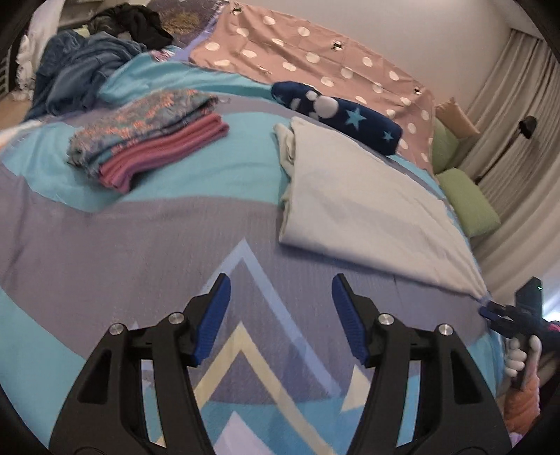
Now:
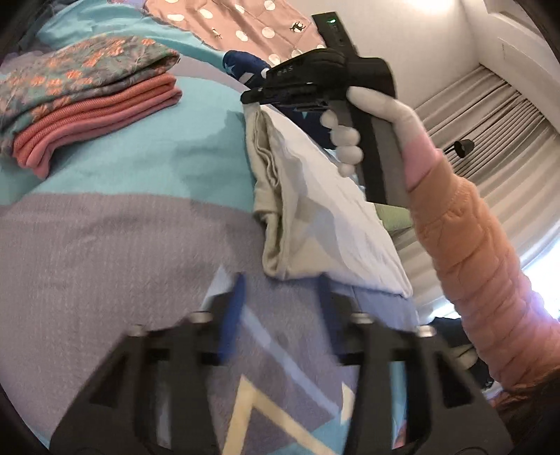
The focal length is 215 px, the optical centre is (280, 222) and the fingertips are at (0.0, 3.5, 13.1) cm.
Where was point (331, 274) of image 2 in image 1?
[364, 260]
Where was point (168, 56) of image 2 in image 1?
[209, 100]
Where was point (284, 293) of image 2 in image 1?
[301, 265]
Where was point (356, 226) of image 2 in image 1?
[409, 222]
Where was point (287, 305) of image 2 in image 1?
[304, 274]
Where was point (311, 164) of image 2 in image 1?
[350, 164]
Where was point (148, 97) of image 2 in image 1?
[202, 132]
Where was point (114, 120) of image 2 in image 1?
[177, 152]
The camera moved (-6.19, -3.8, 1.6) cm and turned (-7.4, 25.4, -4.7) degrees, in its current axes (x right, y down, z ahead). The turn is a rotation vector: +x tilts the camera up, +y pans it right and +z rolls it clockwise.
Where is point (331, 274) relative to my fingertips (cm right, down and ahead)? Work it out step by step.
Match in image 1: (364, 260)
Lens distortion: small
With the camera's turn undone = (364, 260) rotated by (7.4, -25.4, 4.7) degrees = (262, 232)
Parallax in x = 262 − 331 = -69 px
Pixels from centre = 262 − 280 = -18 px
Depth = (focal length × move right − pixels from centre × move ahead) / parallax = (215 × (-6.19) − (-18) × 1.6) / (-69) = (-1330.85 − (-28.8)) / (-69) = -1302.05 / (-69) = 18.9 cm
Right of the camera ≈ 4.7 cm
Down from the camera ≈ 4.8 cm
From the fingertips = (right, down, depth) − fingertips = (4.7, 4.8, 18.9) − (0.0, 3.5, 13.1) = (4.7, 1.3, 5.8) cm
If I closed now, would that point be between the fingertips? no
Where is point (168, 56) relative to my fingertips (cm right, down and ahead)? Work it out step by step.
Match in image 1: (209, 100)
Lens distortion: too large to triangulate
Depth ≈ 15.7 cm
Right of the camera ≈ -12.1 cm
Down from the camera ≈ -17.9 cm
From the fingertips = (right, down, depth) − fingertips = (-12.1, -17.9, 15.7) − (0.0, 3.5, 13.1) = (-12.1, -21.4, 2.6) cm
If I closed now, would that point be between the fingertips? no
